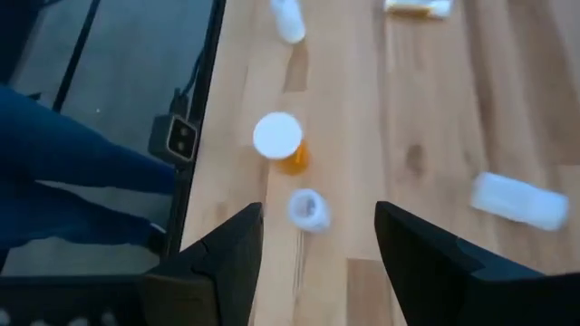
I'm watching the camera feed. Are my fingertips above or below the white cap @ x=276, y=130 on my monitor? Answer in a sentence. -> The fingertips appear below the white cap @ x=276, y=130 in the image.
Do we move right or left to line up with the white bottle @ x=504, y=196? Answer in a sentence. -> The lateral correction needed for the white bottle @ x=504, y=196 is to the right.
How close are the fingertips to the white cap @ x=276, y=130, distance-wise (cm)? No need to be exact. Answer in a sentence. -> Measured at the fingertips, my distance to the white cap @ x=276, y=130 is 17 cm.
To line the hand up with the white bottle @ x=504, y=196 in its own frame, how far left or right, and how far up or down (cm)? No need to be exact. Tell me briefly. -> Shift 16 cm to the right and 5 cm down.
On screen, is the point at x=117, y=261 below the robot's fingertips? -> Yes.
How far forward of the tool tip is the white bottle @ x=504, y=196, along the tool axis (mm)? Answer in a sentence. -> Depth-wise, along the approach, the white bottle @ x=504, y=196 lies in front of the fingers by 122 mm.
